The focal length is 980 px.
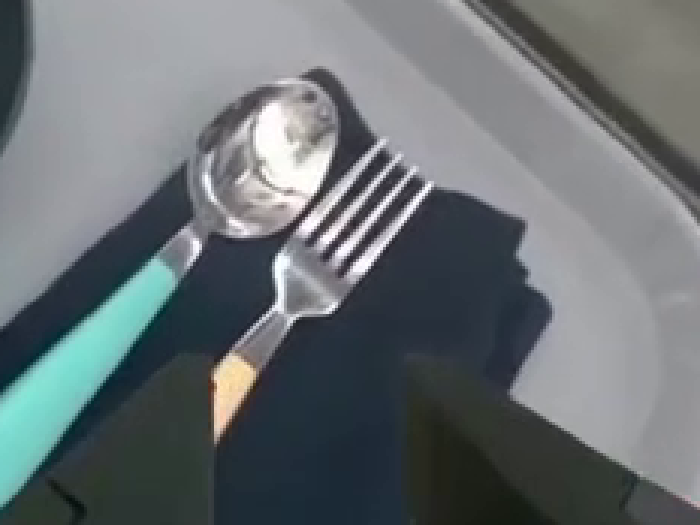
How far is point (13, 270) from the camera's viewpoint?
0.248m

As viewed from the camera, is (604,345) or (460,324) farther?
(604,345)

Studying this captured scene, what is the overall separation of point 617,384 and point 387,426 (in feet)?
0.327

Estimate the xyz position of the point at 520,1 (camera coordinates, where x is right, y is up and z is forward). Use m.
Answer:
(0.315, 0.495, 1.892)

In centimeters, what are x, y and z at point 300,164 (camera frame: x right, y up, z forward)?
(-1.6, 2.9, 29.1)

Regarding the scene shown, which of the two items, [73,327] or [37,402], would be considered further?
[73,327]

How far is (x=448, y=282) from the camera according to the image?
303 mm

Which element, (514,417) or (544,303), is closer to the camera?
(514,417)

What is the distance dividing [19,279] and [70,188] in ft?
0.111

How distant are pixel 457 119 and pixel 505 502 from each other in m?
0.296

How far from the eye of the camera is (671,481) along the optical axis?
31.4cm

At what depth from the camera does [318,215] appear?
296mm

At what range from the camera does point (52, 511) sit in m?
0.067

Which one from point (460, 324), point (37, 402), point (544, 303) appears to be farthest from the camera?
point (544, 303)

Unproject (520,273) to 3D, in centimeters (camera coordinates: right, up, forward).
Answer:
(5.3, -0.3, 32.5)

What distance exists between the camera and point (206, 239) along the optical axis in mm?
273

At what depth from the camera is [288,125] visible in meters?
0.290

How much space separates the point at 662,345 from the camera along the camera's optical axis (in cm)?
35.8

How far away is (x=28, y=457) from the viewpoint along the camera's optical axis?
0.702 feet

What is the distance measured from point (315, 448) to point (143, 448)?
0.186 m

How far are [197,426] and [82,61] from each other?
23.0cm

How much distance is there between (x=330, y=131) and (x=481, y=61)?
3.44 inches

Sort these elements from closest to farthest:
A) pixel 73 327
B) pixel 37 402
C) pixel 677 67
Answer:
pixel 37 402 < pixel 73 327 < pixel 677 67
